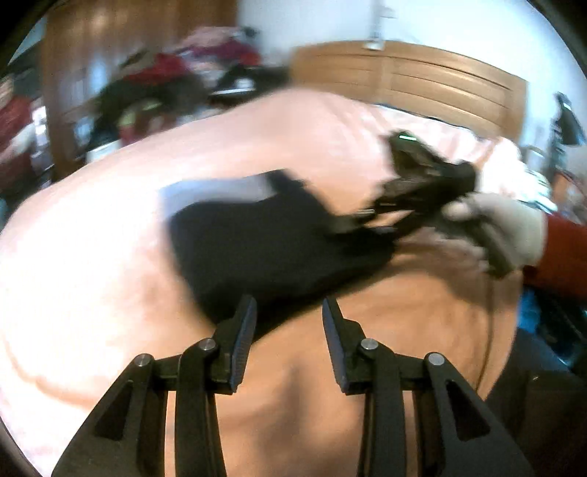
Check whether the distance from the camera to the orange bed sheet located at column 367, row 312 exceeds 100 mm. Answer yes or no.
Yes.
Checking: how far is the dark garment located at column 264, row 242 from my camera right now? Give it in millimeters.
230
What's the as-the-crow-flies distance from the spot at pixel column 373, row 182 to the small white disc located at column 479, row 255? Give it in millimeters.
Not in the image.
